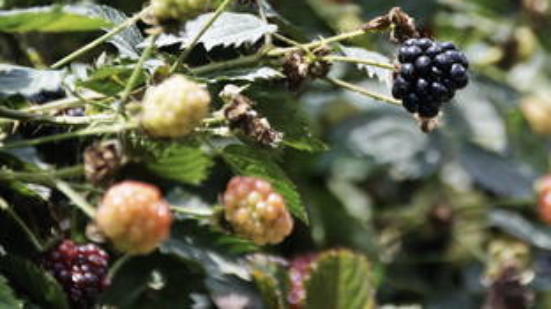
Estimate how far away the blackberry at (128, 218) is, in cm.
175.0
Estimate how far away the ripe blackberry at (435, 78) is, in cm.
178.0
